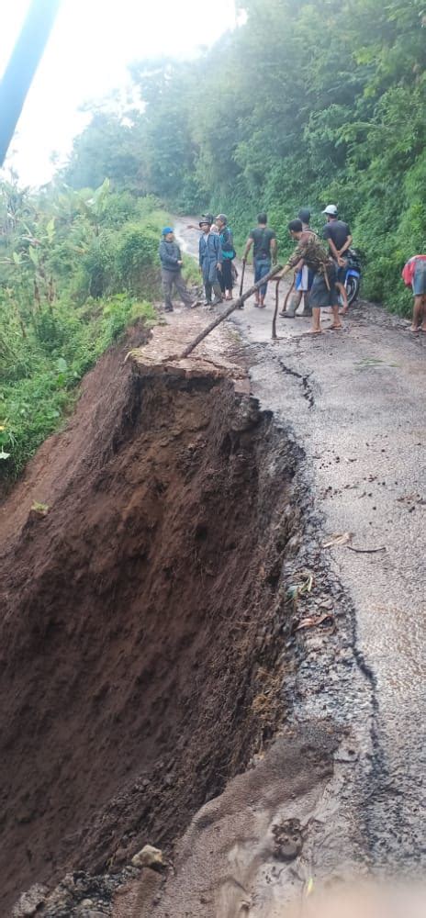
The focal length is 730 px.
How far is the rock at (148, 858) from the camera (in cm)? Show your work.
Edges: (131, 861), (165, 861)
Real size: about 14.6 cm
Size in pixels = 165 - 131 = 34 px
Depth = focal length * real size / size in pixels = 730 * 14.6 / 34 = 313.5 cm
